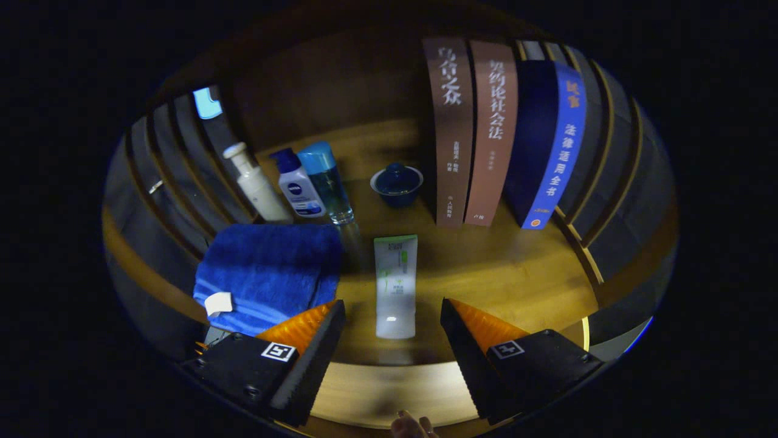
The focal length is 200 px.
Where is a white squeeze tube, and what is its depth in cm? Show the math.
Pixel: (395, 285)
Edges: (376, 287), (416, 287)
Size in pixels = 416 - 376 = 40 px
Physical size ≈ 4.2 cm
Distance from the camera = focal length * physical size / size in pixels = 200 * 4.2 / 40 = 21.0 cm
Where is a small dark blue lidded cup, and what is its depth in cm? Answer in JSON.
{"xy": [397, 184], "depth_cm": 26.7}
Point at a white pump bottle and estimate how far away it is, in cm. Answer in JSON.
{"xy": [255, 185], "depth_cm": 22.7}
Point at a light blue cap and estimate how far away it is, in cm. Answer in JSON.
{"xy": [317, 157], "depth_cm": 20.0}
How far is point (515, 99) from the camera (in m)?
0.12
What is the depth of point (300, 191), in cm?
26.7
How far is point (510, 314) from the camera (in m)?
0.16
